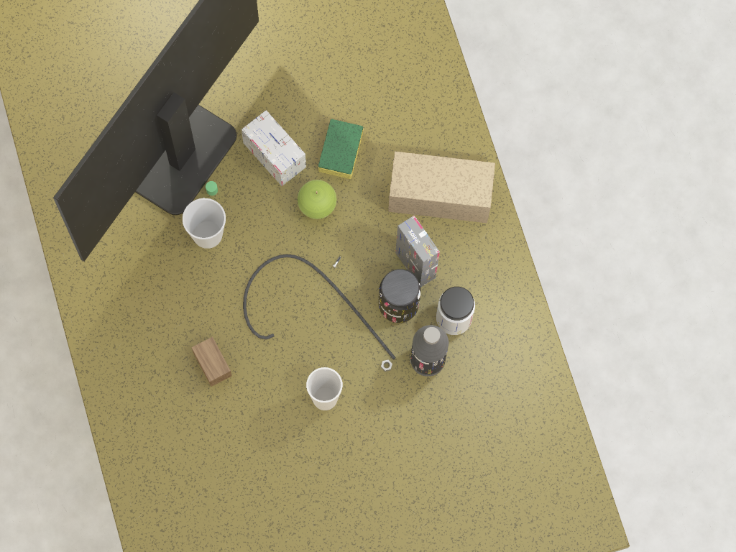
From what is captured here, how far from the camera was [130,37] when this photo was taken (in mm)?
3934

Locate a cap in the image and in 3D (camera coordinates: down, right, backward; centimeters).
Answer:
(211, 188), at (-17.2, -30.7, -382.0)

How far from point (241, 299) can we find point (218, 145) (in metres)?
0.318

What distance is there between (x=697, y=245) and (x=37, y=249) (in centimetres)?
152.9

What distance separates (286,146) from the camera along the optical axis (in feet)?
12.427

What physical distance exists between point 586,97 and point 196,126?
1144 millimetres

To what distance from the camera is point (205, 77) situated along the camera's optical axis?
374.2cm

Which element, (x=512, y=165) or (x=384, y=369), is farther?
(x=512, y=165)

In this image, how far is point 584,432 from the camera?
371.4cm

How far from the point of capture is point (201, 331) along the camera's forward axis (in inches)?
148.11

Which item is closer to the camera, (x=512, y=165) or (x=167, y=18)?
(x=167, y=18)

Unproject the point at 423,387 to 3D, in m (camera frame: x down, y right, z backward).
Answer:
(0.215, 0.107, -3.735)

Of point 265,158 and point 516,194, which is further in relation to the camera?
point 516,194

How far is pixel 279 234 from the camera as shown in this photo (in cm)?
382.0

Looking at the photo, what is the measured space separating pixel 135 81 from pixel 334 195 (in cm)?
48.0

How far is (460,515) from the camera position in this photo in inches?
144.34

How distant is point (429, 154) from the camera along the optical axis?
12.699 ft

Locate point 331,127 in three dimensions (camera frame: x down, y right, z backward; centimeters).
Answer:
(-29.4, -7.2, -384.9)
